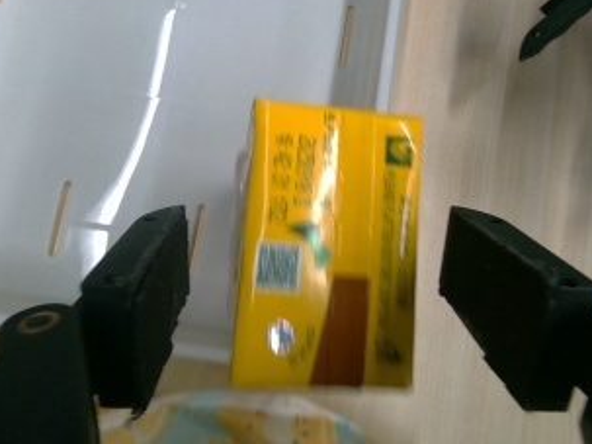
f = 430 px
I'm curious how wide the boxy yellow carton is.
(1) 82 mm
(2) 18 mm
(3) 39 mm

3

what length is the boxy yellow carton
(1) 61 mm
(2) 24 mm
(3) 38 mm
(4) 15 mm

1

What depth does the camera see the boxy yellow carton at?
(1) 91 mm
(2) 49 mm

1

